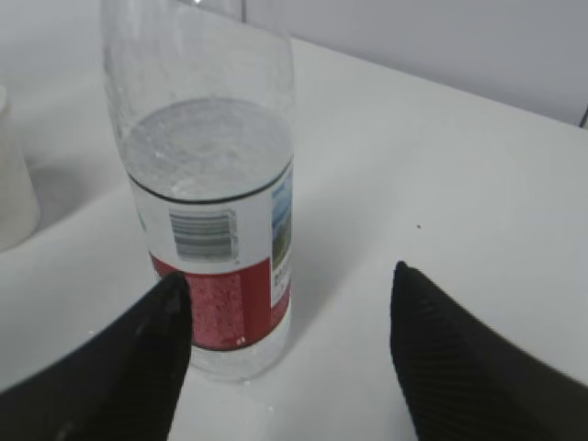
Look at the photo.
1. Say whether the surface at [67, 141] is located less than 20cm from the camera that shot this. Return a boolean.
false
2. Need depth of the surface at [547, 263] from the camera. Use centimetres. Tell me briefly.
Maybe 30cm.
3. Given the surface at [539, 16] and the surface at [469, 256], return the one closer to the camera. Tell me briefly.
The surface at [469, 256] is nearer the lens.
4. How far is the surface at [368, 97] from me, looking through this camera? Use centimetres. Tell me briefly.
About 46cm from the camera.
5. How far off is the surface at [571, 32] from whoever took this picture? Use centimetres. Tell me briefly.
40cm, roughly.
6. Say how far the surface at [571, 32] is from the surface at [120, 212]. Use centimetres. Tell me briefly.
That's roughly 41cm.
7. Tell me how far into the scene the surface at [120, 212] sits, measured from the camera. Use centimetres. Tell me briefly.
Looks like 32cm.
8. Based on this photo, what's the distance between the surface at [67, 141] and the surface at [547, 263]? Use centimetres. Tell me briefly.
Close to 38cm.
